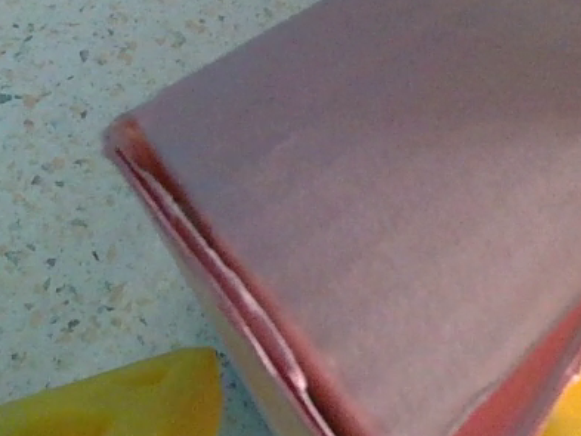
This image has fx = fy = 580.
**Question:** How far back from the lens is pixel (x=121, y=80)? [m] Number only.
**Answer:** 0.159

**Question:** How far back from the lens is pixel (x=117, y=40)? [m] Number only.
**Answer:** 0.161

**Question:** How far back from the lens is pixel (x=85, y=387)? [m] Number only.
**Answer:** 0.081

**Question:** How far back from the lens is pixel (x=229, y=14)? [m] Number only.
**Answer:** 0.167

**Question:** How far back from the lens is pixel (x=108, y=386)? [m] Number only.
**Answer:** 0.081

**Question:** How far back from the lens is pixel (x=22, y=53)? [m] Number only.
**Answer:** 0.158

